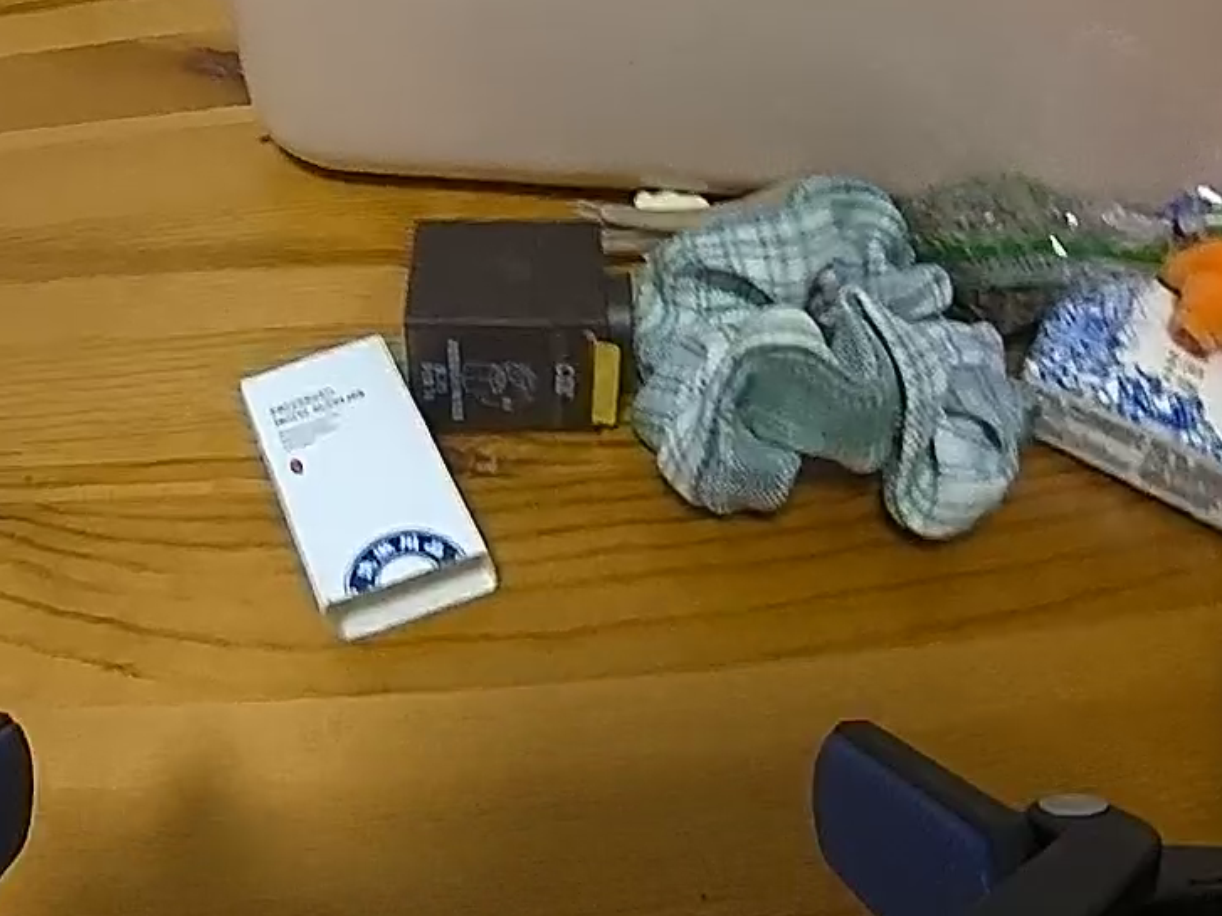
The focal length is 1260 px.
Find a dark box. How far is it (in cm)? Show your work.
Position in the image: (510, 352)
Opposite edges: (402, 328), (631, 328)
Size in pixels = 631 − 402 = 229 px
Physical size ≈ 4.5 cm
Depth = focal length × physical size ÷ size in pixels = 1260 × 4.5 ÷ 229 = 24.8 cm
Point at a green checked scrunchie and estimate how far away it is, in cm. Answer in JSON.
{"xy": [821, 360], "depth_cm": 21.2}
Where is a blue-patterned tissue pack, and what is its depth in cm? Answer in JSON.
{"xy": [1174, 402], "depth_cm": 22.9}
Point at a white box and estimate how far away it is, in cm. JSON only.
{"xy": [367, 486], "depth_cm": 23.7}
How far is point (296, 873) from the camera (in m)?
0.201
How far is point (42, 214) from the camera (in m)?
0.330
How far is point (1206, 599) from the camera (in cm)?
22.1
